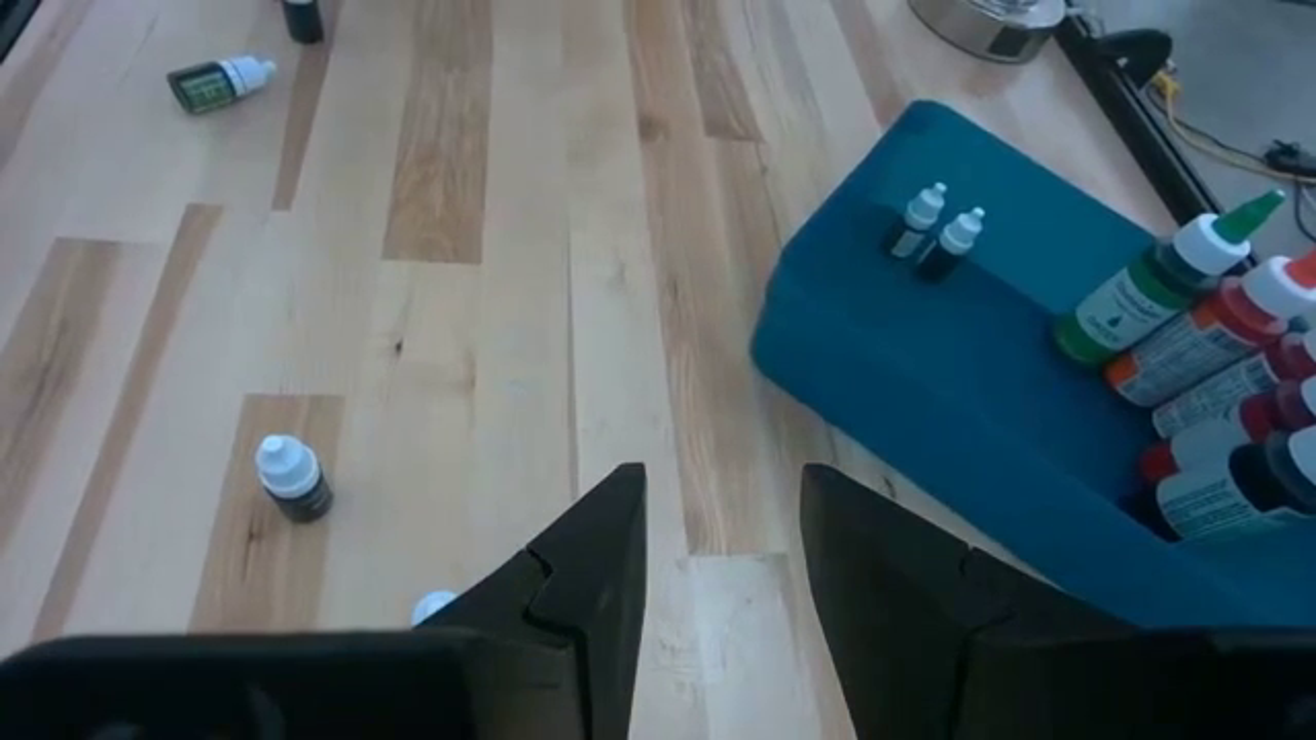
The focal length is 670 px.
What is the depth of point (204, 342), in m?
0.276
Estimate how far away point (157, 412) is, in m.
0.257
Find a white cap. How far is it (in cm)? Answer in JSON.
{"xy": [284, 459], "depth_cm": 21.8}
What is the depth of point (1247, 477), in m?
0.274
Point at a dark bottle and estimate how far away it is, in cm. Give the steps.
Position in the image: (1245, 494)
Endpoints: (1219, 463), (1242, 534)
Span in the image = sqrt((1242 - 1219)^2 + (534 - 463)^2) = 75 px
Actual span: about 3.1 cm
Distance = focal length * actual span / span in the image = 670 * 3.1 / 75 = 27.7 cm
